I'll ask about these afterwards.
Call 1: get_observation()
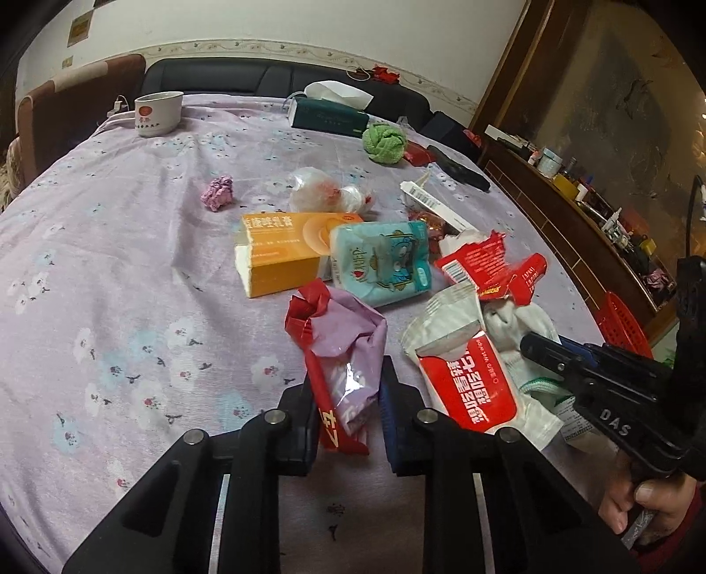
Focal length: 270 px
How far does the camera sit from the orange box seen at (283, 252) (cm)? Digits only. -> 16.5
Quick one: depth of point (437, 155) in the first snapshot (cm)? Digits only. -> 52.7
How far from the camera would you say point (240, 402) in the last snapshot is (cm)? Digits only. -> 11.9
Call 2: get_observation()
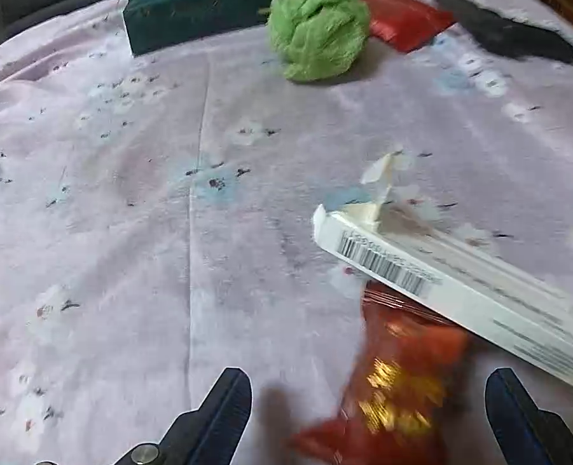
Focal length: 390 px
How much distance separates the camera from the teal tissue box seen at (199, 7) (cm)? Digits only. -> 30.2
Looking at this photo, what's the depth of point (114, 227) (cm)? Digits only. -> 18.9
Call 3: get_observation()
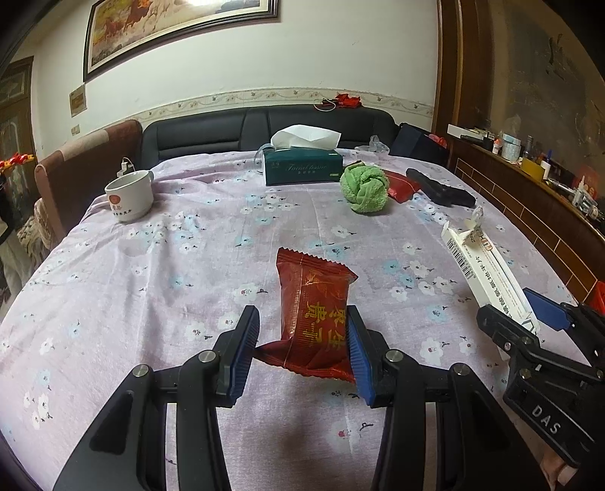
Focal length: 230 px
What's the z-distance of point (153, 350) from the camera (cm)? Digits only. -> 14.6
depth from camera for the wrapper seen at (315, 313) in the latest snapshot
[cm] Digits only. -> 10.2
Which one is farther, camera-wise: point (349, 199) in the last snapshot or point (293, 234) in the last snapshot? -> point (349, 199) in the last snapshot
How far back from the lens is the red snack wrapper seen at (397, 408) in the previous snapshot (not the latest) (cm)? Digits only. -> 9.4
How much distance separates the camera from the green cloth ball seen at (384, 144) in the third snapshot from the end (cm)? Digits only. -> 38.1
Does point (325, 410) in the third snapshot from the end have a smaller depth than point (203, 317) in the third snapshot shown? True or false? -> true
